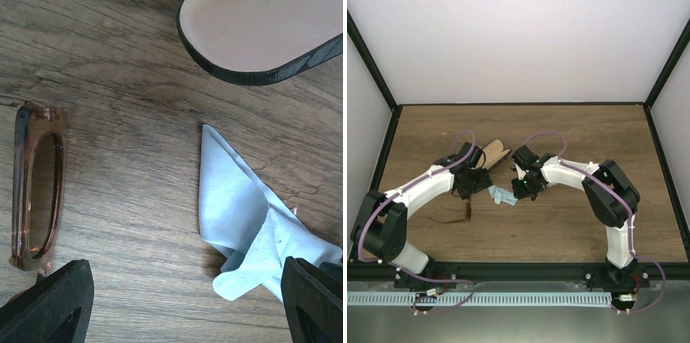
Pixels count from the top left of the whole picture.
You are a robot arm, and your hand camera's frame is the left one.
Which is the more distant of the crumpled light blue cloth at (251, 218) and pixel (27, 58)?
The crumpled light blue cloth at (251, 218).

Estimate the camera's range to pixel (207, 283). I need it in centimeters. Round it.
17 cm.

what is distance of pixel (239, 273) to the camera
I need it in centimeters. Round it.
15 cm.

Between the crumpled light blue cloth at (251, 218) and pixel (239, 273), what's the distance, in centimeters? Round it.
3 cm.

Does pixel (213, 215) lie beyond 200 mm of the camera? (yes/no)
No.

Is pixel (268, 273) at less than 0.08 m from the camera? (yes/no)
No.

